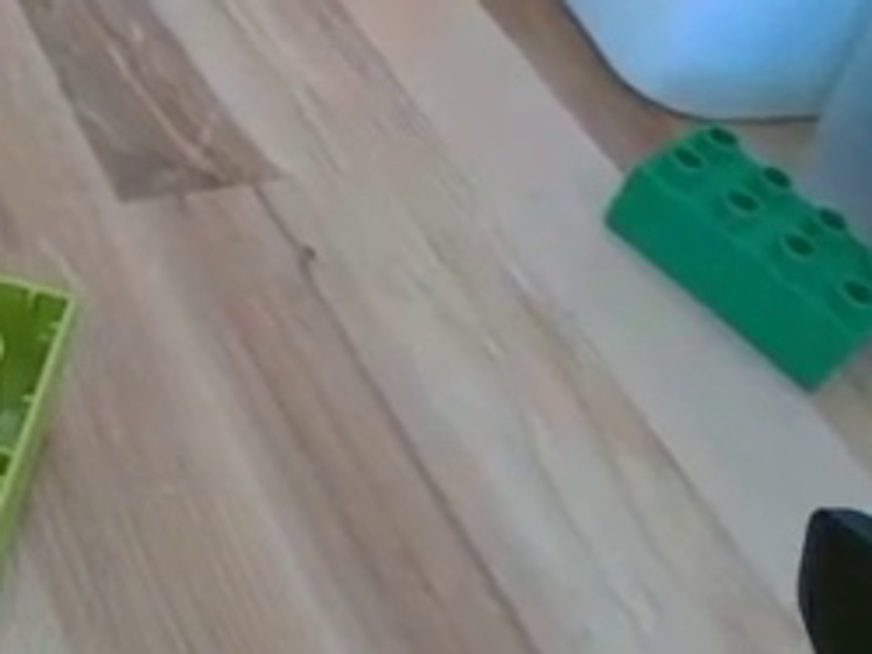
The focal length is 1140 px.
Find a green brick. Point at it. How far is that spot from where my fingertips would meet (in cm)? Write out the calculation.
Where the fingertips would meet: at (399, 547), depth ≈ 10.9 cm
Green brick: at (765, 257), depth ≈ 25.6 cm
Forward = object depth - fingertip depth = 25.6 - 10.9 = 14.7 cm
Right of the fingertips ≈ 9.7 cm
Down from the fingertips ≈ -4.0 cm
Total distance = √(forward² + right² + down²) = √(14.7² + 9.7² + (-4.0)²) = 18.1 cm
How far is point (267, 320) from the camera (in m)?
0.238
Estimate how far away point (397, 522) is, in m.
0.213
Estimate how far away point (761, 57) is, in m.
0.301
